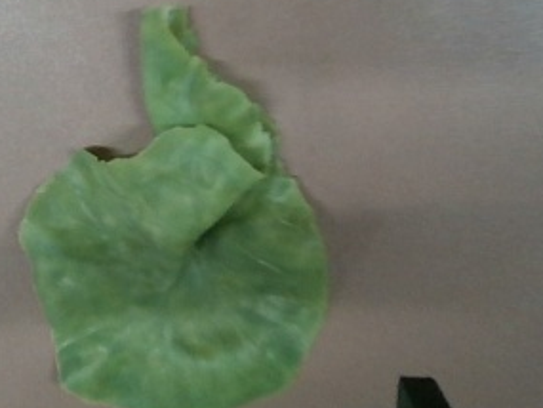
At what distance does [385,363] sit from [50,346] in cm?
12.5

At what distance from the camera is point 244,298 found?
0.887ft

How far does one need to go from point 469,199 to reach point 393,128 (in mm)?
39

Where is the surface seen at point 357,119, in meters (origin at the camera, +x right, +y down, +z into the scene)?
(0.030, -0.030, 0.263)

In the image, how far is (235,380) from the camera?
0.28 meters

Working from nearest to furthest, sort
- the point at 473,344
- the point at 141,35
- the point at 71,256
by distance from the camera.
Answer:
the point at 141,35, the point at 71,256, the point at 473,344

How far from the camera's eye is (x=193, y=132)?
0.789 feet

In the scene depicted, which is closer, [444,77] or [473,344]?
[444,77]

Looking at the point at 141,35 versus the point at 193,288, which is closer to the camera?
the point at 141,35

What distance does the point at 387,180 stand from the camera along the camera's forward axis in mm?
270

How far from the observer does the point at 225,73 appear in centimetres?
25.4

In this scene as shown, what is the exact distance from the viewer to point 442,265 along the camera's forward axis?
0.918ft

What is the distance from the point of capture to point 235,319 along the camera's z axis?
27.2 cm

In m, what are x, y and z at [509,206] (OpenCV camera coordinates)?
(0.087, 0.000, 0.277)

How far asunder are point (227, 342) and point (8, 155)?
0.10 meters

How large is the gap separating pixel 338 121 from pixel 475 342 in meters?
0.10

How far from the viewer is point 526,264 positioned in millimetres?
283

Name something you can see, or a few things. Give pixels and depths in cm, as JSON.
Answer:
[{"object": "lettuce", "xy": [172, 306], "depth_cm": 26.8}]
